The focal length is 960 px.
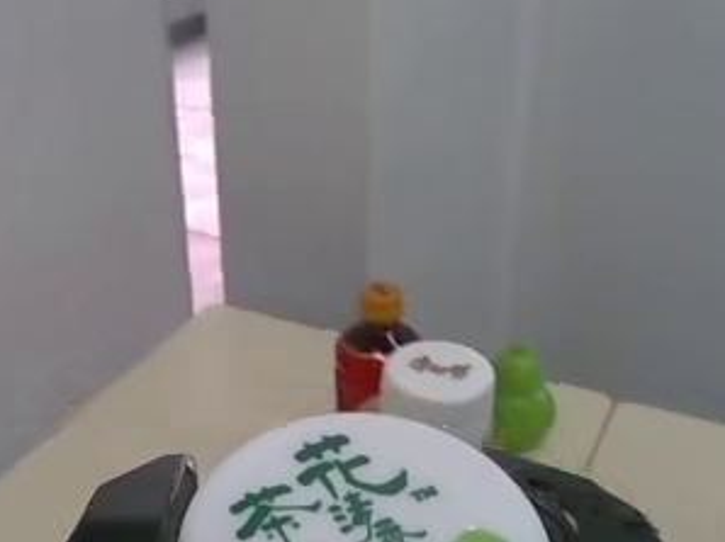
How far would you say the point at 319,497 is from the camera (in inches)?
3.08

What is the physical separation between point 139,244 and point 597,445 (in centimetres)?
48.5

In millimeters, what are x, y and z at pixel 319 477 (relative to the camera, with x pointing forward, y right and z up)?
(80, -4, -18)

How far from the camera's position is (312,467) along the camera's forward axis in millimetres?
81

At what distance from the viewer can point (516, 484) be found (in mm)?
79

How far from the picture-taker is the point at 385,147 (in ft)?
3.241

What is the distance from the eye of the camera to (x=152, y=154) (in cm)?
94.4

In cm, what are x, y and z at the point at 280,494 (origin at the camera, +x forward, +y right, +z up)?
(7.8, -0.7, -1.9)

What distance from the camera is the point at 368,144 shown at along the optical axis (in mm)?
960

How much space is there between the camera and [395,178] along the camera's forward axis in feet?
3.349

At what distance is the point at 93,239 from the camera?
888 millimetres

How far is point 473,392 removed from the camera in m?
0.290

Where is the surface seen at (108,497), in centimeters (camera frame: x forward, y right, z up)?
(8.1, -2.2, -2.0)
